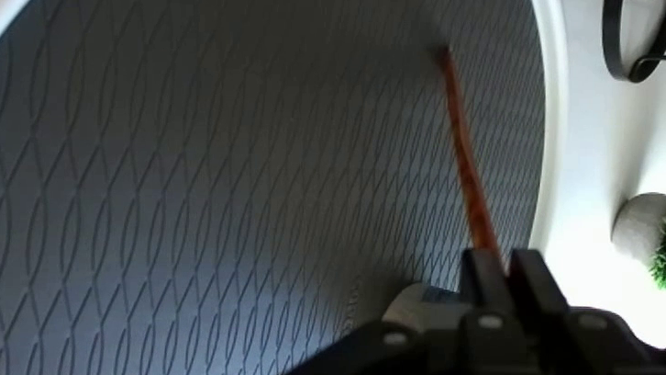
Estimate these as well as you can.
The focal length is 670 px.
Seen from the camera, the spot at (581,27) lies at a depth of 50.1 cm.
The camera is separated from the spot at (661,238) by 69.6 cm.
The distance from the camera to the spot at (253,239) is 27.2 cm.
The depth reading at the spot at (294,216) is 28.8 cm.
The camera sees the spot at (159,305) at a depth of 24.5 cm.
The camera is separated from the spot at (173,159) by 23.2 cm.
